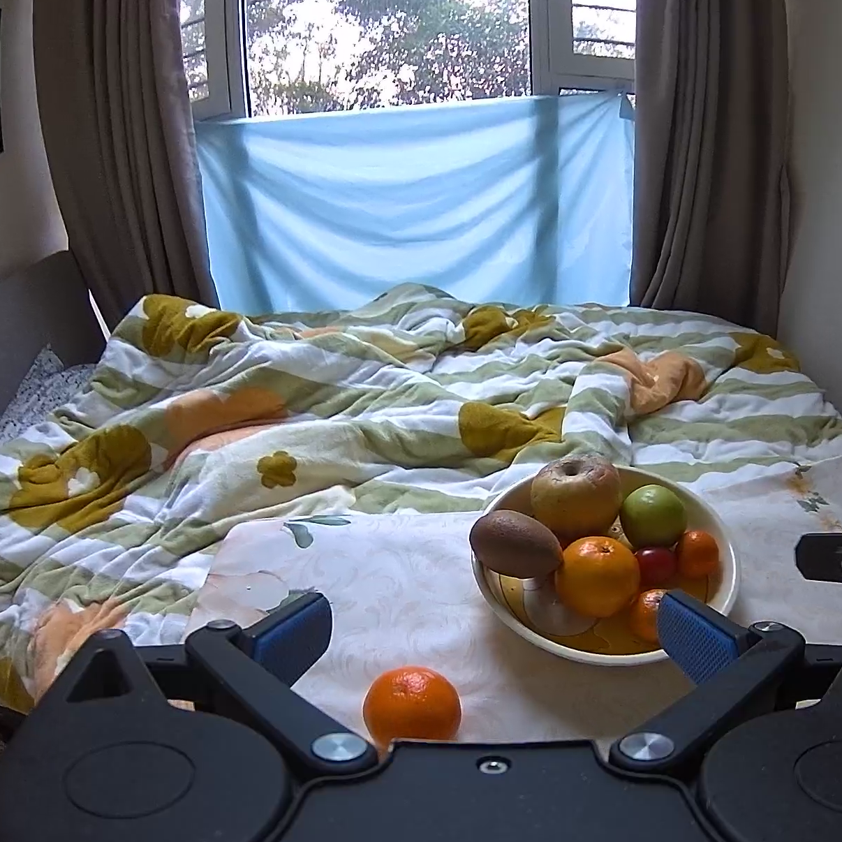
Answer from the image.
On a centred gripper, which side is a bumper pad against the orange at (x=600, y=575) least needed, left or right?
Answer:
left
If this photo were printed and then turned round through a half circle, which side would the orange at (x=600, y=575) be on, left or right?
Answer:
left
